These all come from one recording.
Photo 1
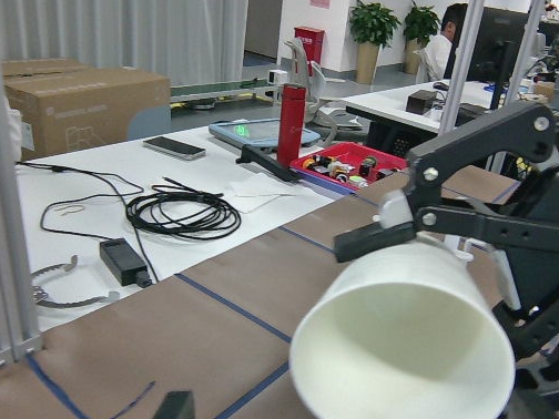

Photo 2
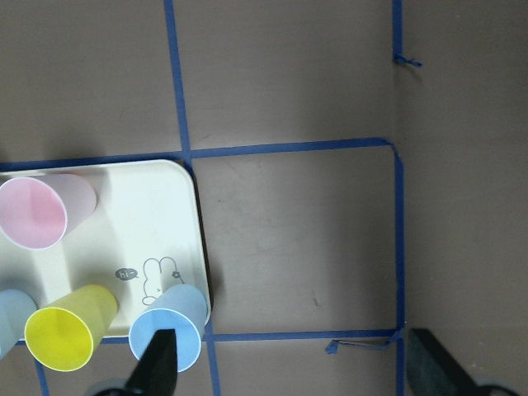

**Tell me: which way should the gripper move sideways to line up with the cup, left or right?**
left

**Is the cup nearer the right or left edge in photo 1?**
right

